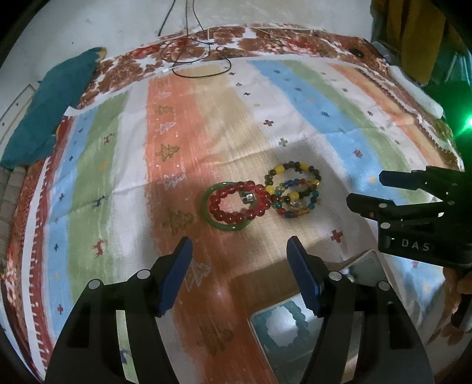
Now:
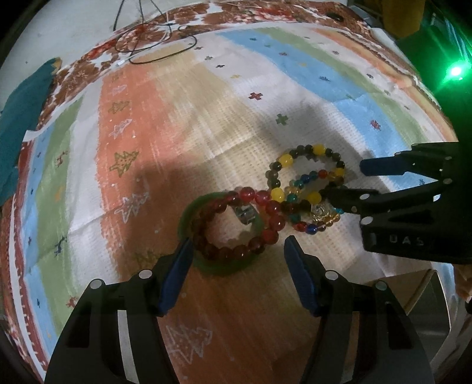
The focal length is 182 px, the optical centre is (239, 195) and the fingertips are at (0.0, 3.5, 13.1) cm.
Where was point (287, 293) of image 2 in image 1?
[265, 252]
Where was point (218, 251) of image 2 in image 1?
[225, 216]
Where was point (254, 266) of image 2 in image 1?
[246, 229]
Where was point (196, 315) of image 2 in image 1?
[202, 254]
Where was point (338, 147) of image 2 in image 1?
[320, 166]
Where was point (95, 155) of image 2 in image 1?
[144, 142]
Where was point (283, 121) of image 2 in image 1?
[283, 143]
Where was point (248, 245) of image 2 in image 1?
[245, 214]
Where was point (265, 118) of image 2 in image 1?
[271, 140]
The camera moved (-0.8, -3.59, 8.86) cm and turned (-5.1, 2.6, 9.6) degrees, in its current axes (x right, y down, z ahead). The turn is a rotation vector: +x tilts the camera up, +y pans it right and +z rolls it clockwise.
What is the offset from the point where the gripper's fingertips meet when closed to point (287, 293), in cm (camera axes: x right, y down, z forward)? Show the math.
In image 1: (265, 252)
Lens distortion: too large to triangulate
Estimated depth ≈ 12.9 cm
Right of the camera ≈ 3.9 cm
Down from the camera ≈ 8.0 cm
Offset = (right, down, depth) − fingertips = (3.9, 8.0, 12.9) − (0.0, 3.5, 13.1) = (3.9, 4.5, -0.2) cm
Between the fingers? no
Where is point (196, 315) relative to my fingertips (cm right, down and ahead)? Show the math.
In image 1: (202, 254)
Lens distortion: too large to triangulate
Estimated depth ≈ 11.9 cm
Right of the camera ≈ -3.4 cm
Down from the camera ≈ 9.6 cm
Offset = (right, down, depth) − fingertips = (-3.4, 9.6, 11.9) − (0.0, 3.5, 13.1) = (-3.4, 6.1, -1.2) cm
Between the fingers? no
